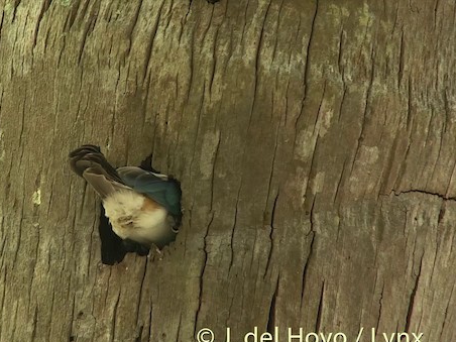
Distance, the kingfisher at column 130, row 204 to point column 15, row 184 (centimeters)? About 14.6 centimeters, straight-line.
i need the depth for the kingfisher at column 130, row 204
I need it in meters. Approximately 1.191 meters.
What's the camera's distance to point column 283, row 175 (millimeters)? 1191 millimeters or so.
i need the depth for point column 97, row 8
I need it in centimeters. About 124.6 centimeters from the camera.
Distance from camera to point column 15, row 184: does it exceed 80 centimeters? yes
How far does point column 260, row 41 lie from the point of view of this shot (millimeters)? 1194 millimeters.
